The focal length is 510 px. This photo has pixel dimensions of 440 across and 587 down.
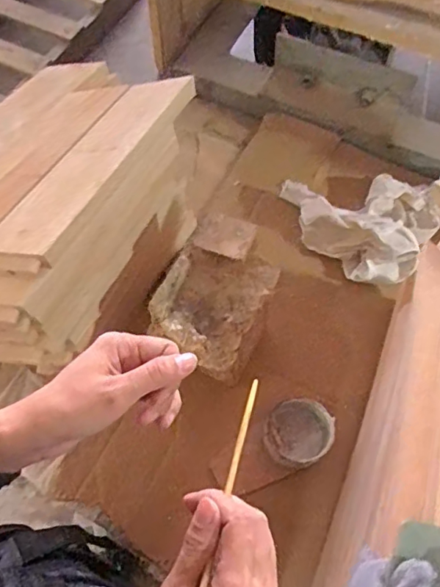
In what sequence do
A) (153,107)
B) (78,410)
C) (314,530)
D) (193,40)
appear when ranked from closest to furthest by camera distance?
(78,410) < (153,107) < (314,530) < (193,40)

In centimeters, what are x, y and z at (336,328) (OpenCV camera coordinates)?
(16.6, 4.9, 73.5)

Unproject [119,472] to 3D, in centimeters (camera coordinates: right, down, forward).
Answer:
(-13.2, 23.6, 67.6)

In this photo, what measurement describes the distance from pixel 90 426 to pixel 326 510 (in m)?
0.42

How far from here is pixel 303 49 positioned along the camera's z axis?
2.687 ft

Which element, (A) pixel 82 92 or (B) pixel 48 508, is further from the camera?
(B) pixel 48 508

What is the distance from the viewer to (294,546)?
25.17 inches

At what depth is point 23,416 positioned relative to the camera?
1.101ft

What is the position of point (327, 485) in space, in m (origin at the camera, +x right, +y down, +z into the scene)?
(0.137, 0.245, 0.658)

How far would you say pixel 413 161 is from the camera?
0.81 m

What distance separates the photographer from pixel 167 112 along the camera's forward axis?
56.7cm

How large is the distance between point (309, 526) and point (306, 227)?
408 mm

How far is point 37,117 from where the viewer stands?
21.97 inches

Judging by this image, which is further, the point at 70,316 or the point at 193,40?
the point at 193,40

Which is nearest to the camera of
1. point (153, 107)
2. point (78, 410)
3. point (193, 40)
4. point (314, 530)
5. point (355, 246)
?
point (78, 410)

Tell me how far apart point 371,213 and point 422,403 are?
14.92 inches

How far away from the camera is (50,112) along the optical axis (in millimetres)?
561

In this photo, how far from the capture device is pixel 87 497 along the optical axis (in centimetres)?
66.5

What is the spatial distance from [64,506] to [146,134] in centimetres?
47.3

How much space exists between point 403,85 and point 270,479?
2.007ft

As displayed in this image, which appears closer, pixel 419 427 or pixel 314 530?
pixel 419 427

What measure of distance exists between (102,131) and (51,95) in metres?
0.08

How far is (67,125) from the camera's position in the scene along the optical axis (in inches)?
21.85
